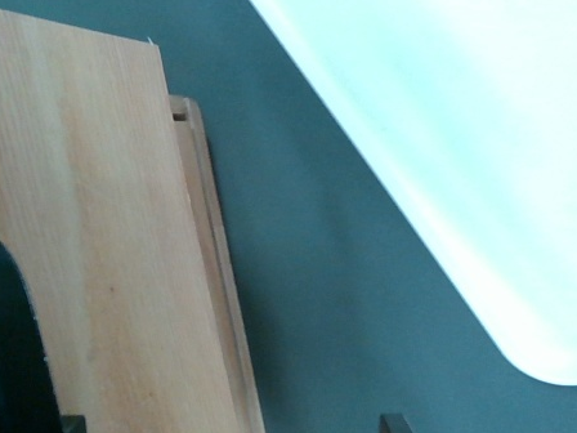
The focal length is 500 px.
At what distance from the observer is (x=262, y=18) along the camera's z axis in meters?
0.360

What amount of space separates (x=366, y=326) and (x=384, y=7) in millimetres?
209

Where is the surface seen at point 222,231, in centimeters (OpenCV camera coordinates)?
(-5.5, 1.2, 40.4)

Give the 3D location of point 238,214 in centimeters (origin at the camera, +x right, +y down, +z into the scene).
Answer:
(-4.0, -0.1, 39.6)

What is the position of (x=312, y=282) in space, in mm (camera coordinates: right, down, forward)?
(17, 50, 370)

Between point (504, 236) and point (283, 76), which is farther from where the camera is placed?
point (283, 76)

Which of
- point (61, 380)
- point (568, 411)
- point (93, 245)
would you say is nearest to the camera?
point (61, 380)

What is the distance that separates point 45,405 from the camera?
0.337ft

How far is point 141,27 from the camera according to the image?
419 millimetres

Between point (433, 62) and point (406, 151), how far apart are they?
54 mm

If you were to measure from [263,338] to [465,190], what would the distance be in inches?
7.72

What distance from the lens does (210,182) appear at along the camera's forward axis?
15.71 inches

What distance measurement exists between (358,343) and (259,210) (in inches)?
4.89

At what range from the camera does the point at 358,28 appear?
1.066ft

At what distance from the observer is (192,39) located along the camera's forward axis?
0.394 metres

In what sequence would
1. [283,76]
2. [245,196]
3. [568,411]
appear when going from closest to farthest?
1. [568,411]
2. [283,76]
3. [245,196]

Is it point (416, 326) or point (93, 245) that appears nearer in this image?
point (93, 245)

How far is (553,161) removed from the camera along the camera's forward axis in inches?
11.02

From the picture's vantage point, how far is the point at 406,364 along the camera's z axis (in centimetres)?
34.0

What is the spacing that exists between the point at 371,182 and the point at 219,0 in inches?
7.01

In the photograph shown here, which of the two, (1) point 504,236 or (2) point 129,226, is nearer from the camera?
(2) point 129,226

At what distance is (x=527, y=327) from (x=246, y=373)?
0.711 feet

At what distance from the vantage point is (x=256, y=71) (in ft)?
1.208
